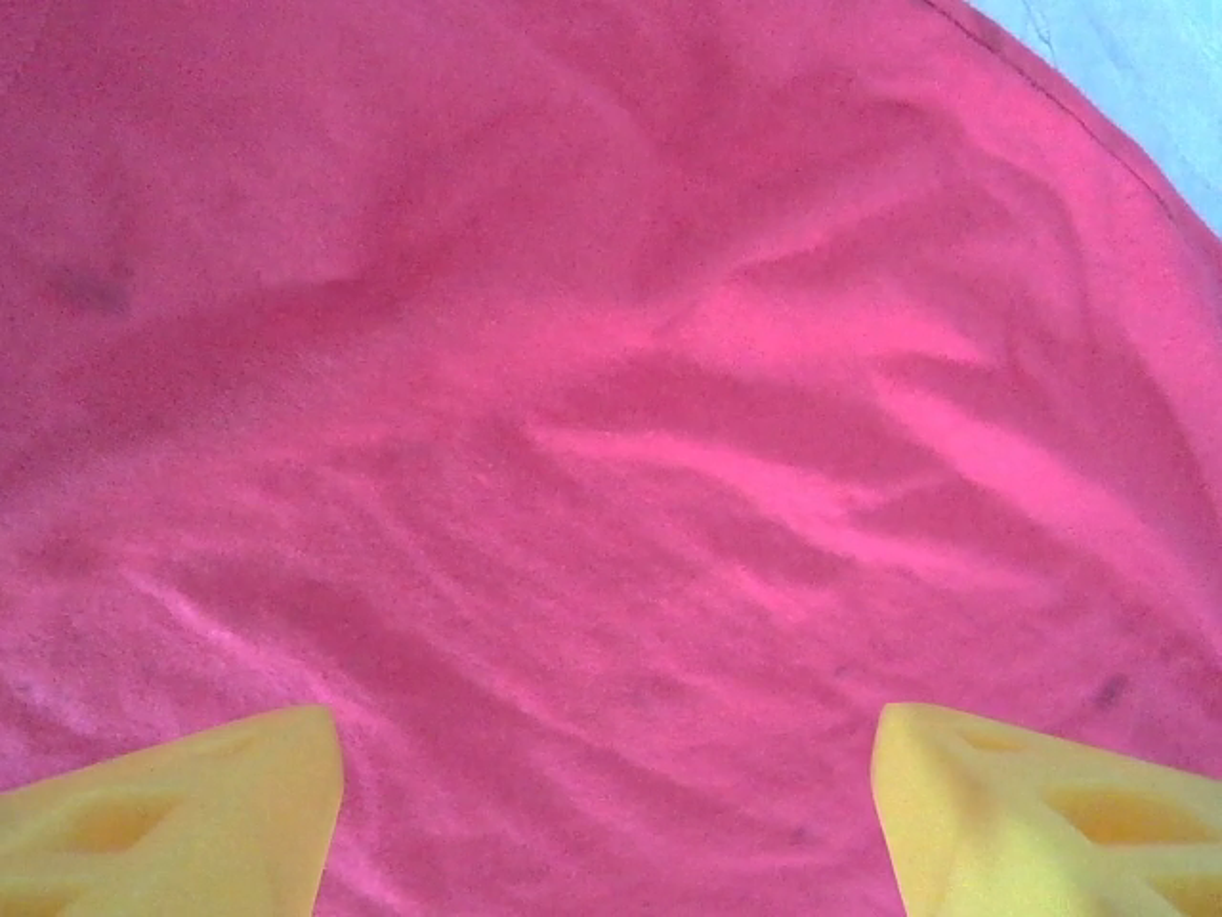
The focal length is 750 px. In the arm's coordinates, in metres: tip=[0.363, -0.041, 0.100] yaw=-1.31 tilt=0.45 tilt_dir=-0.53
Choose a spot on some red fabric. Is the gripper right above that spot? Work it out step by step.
Red fabric: at (604, 396)
Spot straight below the gripper: (487, 571)
Error right in the image ≈ 0.028 m
Error up in the image ≈ 0.038 m
Image right, in the arm's axes = (cos(yaw), sin(yaw)) = (cos(-1.31), sin(-1.31)) = (0.258, -0.966)
Image up, in the arm's axes = (-sin(yaw), cos(yaw)) = (0.966, 0.258)
Move = error right * image right + error up * image up = 0.028 * (0.258, -0.966) + 0.038 * (0.966, 0.258) = (0.044, -0.017) m
Target = tip + move = (0.363, -0.041) + (0.044, -0.017) = (0.407, -0.058) m
Length of the move = sqrt(0.044^2 + (-0.017)^2) = 0.047 m
Lined up (within 0.02 m)? 0.047 >= 0.02, so no
